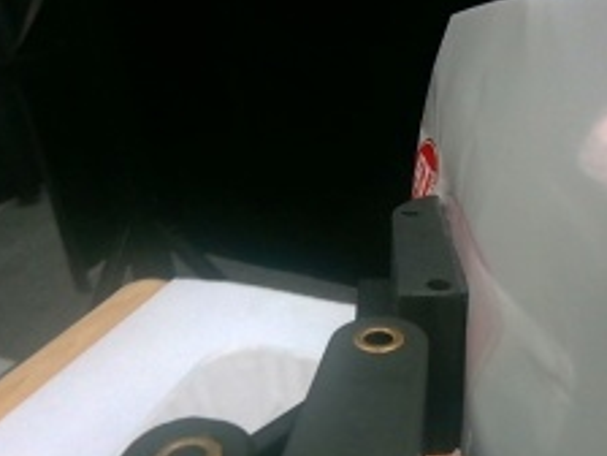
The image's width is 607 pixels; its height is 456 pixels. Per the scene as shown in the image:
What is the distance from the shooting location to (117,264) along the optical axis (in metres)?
1.627

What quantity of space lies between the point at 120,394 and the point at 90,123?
3.832 ft

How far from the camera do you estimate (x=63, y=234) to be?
5.063ft

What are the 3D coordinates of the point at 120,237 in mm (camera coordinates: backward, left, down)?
(-1618, 461, 28)

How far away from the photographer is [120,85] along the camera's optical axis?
146.9 cm

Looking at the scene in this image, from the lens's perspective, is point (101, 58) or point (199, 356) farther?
point (101, 58)

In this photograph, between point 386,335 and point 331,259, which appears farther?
point 331,259

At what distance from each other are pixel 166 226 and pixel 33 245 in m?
0.956

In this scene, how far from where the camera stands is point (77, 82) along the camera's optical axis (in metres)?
1.475

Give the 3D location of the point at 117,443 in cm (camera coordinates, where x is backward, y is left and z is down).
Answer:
(-41.1, 12.2, 14.5)

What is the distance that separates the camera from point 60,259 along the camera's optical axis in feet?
7.166

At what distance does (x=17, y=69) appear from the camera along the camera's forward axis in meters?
1.372

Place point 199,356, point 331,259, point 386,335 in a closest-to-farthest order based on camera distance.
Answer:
point 386,335, point 199,356, point 331,259

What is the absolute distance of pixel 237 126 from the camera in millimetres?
1319

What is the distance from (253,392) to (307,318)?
7.13 inches

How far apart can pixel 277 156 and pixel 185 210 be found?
1.239 ft

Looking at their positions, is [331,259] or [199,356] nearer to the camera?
[199,356]

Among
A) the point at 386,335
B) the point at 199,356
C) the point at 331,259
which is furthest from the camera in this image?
the point at 331,259

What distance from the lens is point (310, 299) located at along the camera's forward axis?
54.8 centimetres

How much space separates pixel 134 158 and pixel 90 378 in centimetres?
110.3

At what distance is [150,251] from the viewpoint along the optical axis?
1.686 meters

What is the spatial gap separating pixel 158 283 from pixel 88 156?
990 millimetres

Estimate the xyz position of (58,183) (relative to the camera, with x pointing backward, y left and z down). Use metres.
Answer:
(-1.493, 0.561, -0.101)
